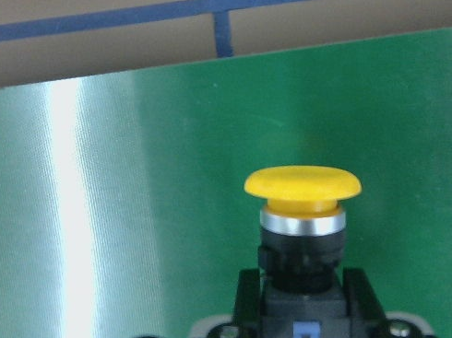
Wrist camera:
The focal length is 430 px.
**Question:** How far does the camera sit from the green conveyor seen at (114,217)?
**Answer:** 7.9 inches

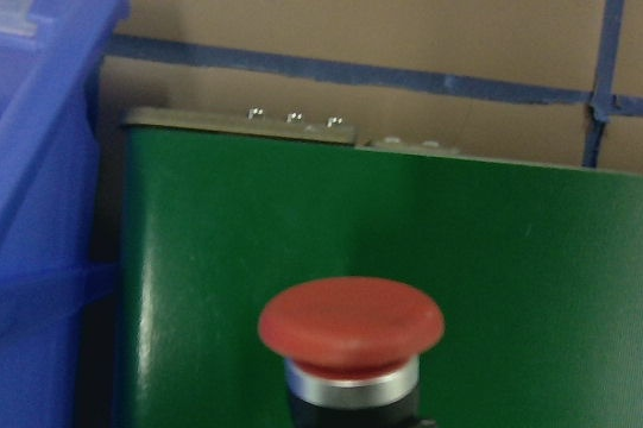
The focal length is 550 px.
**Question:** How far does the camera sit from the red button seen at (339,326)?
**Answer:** 5.2 inches

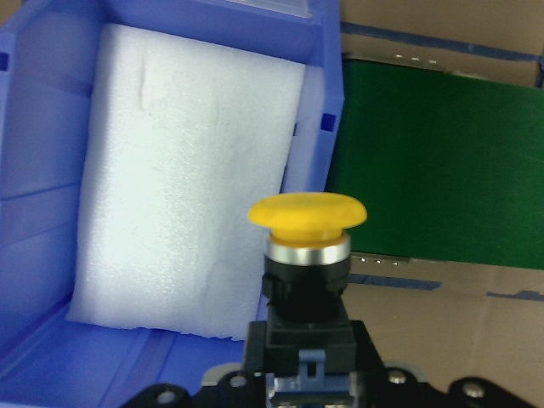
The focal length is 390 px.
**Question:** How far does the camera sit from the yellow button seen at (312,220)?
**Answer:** 4.9 inches

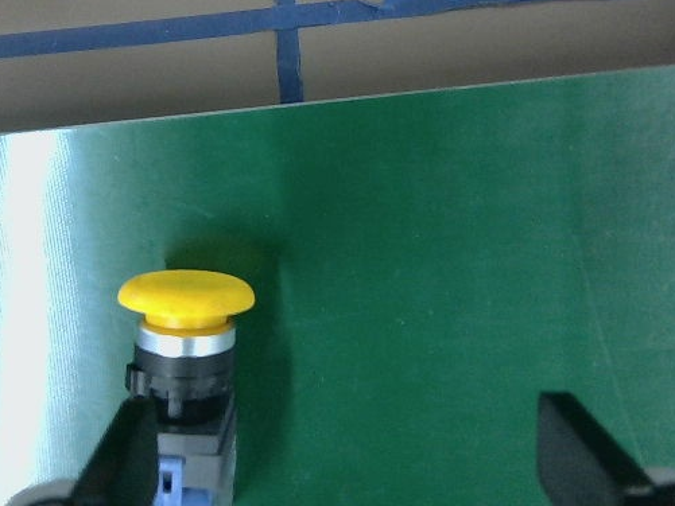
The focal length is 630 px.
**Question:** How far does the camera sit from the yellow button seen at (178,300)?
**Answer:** 7.2 inches

